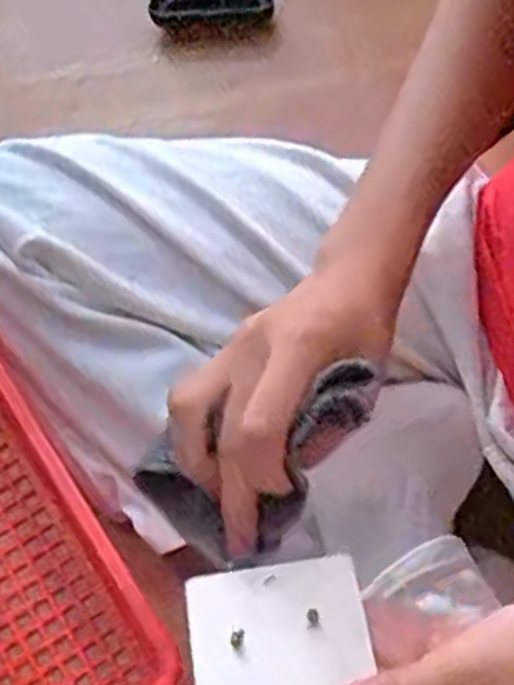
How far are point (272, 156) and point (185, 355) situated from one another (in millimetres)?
146

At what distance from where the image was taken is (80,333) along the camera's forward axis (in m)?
0.520

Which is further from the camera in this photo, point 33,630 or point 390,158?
point 33,630

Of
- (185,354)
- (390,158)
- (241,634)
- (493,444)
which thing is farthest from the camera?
(185,354)

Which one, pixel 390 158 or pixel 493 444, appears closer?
pixel 390 158

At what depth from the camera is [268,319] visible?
1.160 feet

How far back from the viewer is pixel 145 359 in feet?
1.696

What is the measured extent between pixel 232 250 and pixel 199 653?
0.277m

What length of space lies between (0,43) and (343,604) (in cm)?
65.8

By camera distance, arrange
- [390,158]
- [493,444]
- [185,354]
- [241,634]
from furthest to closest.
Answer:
[185,354] → [493,444] → [390,158] → [241,634]

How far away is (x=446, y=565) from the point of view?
0.451m

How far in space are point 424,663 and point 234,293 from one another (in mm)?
283

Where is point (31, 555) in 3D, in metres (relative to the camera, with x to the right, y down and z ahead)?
(-0.157, 0.149, 0.571)

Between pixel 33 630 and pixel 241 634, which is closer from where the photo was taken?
pixel 241 634

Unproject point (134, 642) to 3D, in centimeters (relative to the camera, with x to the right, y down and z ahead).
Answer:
(-8.2, 20.1, 54.2)

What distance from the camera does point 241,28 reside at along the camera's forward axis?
0.774 m

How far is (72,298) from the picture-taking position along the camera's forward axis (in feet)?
1.710

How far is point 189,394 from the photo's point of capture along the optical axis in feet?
1.137

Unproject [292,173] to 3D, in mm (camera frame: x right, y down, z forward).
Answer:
(23, -106, 547)

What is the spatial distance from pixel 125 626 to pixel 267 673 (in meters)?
0.261

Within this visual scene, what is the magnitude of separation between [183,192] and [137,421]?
5.83 inches

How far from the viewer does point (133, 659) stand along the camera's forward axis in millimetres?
537

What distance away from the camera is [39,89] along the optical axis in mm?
780
